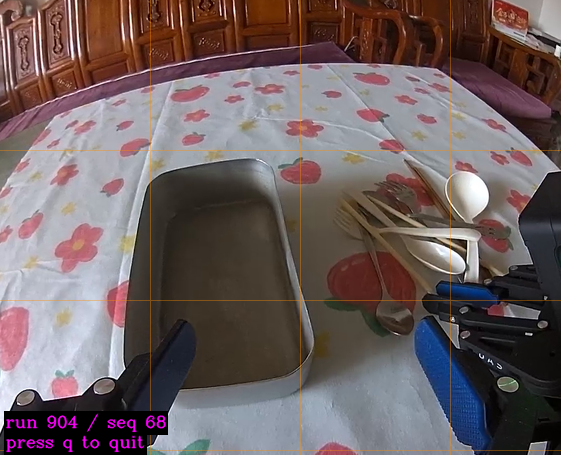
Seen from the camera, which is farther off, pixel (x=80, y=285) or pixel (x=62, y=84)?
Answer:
Pixel (x=62, y=84).
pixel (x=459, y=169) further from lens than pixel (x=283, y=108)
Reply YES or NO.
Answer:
NO.
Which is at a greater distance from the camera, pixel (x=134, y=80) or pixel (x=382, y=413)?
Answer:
Pixel (x=134, y=80).
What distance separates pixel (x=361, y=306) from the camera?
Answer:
Around 24.2 cm.
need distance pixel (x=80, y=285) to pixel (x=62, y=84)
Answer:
Around 132.9 cm.
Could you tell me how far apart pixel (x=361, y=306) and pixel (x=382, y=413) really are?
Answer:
Around 9.0 cm.
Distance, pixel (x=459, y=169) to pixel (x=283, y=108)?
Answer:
Around 29.0 cm.
